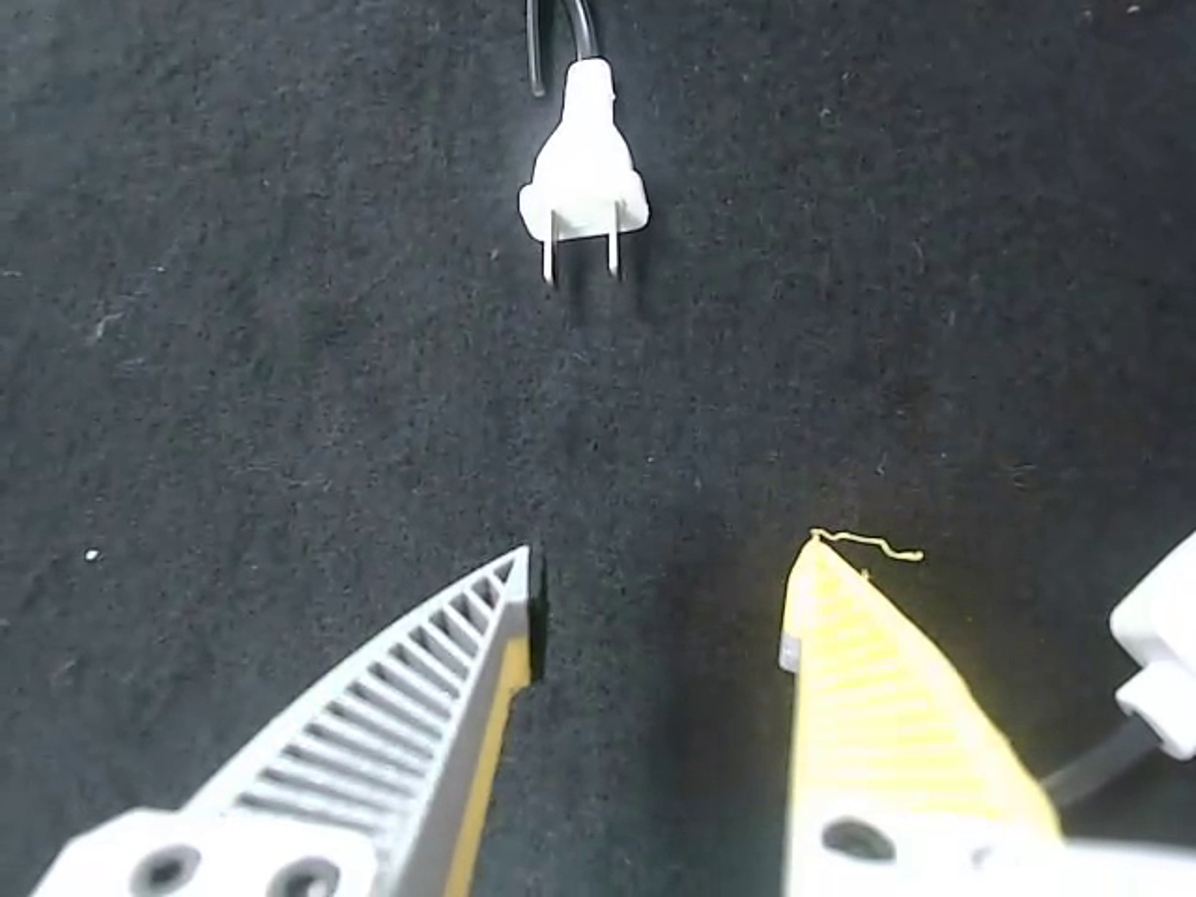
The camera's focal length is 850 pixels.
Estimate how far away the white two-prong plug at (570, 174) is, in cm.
16.5
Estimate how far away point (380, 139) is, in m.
0.186
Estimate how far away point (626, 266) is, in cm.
16.8
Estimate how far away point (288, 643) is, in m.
0.161
